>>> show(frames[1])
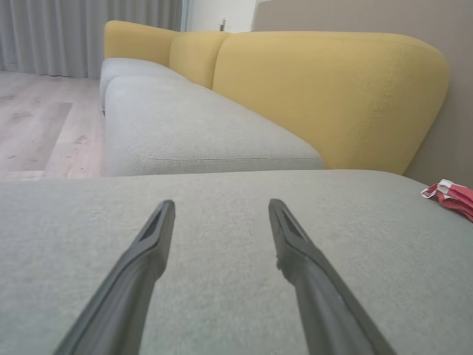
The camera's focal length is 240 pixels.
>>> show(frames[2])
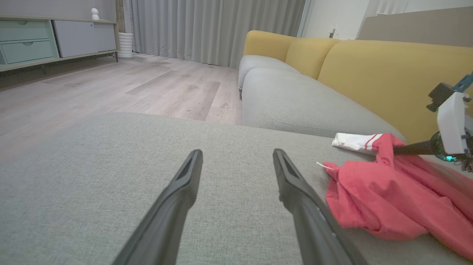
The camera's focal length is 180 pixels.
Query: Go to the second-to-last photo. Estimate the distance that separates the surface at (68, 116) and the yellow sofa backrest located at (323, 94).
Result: 1572 millimeters.
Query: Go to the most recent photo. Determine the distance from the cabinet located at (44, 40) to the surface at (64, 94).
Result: 590 millimeters.
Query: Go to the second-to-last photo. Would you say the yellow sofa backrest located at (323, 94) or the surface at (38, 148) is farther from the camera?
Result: The surface at (38, 148).
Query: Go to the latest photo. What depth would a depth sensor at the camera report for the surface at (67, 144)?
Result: 271 millimeters.
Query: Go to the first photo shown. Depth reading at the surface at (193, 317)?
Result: 157 millimeters.
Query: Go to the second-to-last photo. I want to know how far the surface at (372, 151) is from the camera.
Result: 708 millimeters.
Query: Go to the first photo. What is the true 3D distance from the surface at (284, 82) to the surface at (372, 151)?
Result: 412 millimeters.
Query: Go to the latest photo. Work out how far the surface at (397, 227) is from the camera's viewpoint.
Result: 188 millimeters.
